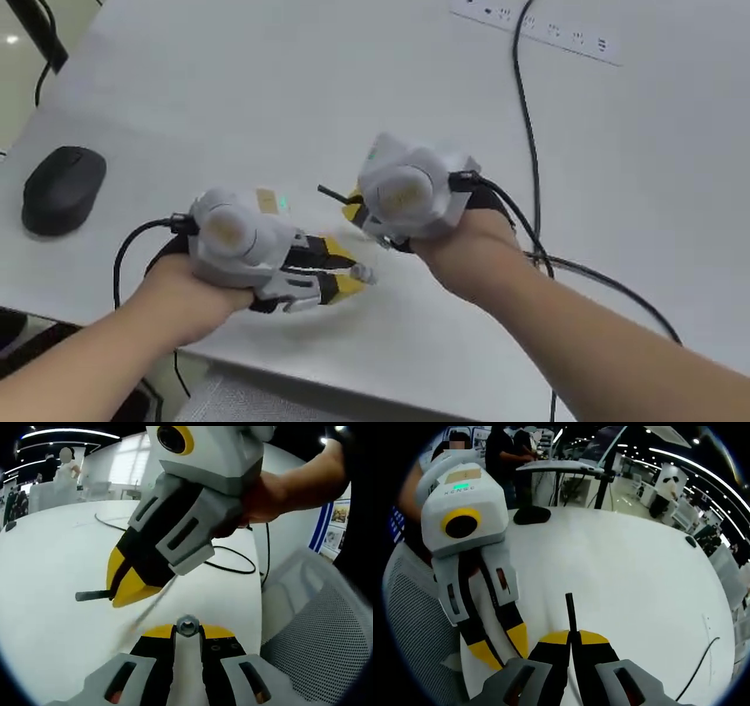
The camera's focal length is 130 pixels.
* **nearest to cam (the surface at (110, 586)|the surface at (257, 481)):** The surface at (257, 481).
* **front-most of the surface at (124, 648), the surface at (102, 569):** The surface at (124, 648).
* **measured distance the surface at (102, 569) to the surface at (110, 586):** 129 millimeters.
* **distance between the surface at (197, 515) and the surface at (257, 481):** 63 millimeters.
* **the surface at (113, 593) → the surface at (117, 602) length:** 12 millimeters.
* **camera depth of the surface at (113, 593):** 110 millimeters.
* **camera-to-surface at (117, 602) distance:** 104 millimeters.
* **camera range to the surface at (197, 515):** 84 millimeters.
